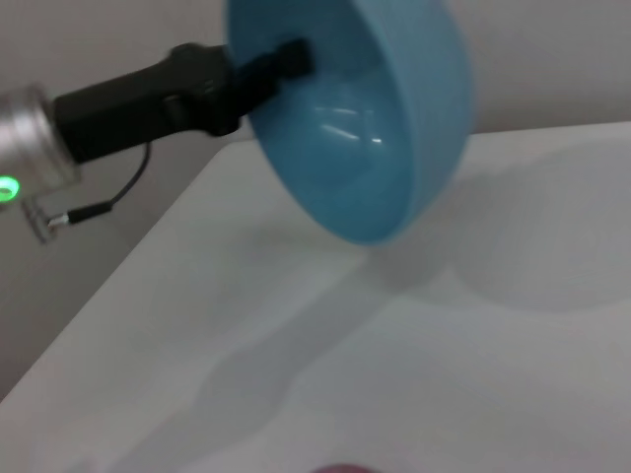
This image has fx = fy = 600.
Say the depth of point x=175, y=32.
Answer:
26.1 in
